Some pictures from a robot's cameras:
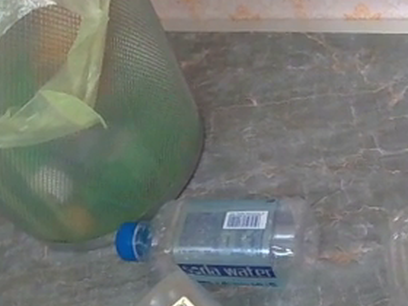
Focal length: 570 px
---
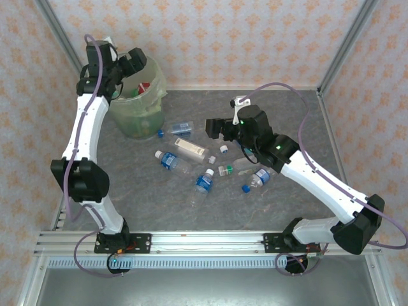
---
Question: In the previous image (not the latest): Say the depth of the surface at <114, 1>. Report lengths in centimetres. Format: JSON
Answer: {"result_cm": 41.0}

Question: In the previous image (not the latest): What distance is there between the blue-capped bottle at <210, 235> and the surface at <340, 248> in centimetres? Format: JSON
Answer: {"result_cm": 10.3}

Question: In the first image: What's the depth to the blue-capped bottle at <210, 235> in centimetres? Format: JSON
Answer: {"result_cm": 41.8}

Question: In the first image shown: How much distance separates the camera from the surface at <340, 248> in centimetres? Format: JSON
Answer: {"result_cm": 43.4}

